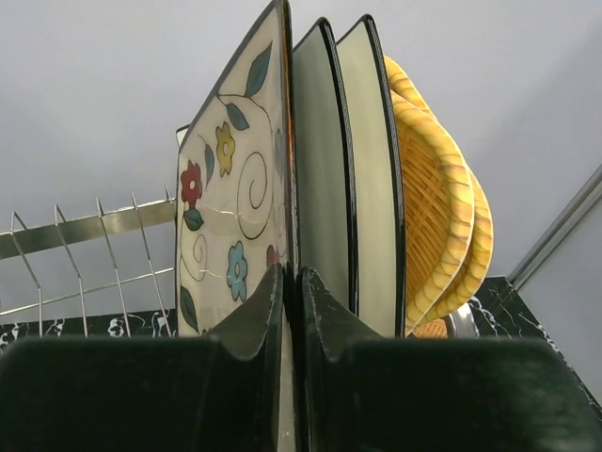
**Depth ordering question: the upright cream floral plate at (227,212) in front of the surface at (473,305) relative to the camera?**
Yep.

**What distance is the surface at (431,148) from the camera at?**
7.2 inches.

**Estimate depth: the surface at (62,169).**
17.1 inches.

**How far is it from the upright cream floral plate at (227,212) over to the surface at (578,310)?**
30.6 inches.

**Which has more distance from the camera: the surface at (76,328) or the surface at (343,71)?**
The surface at (76,328).

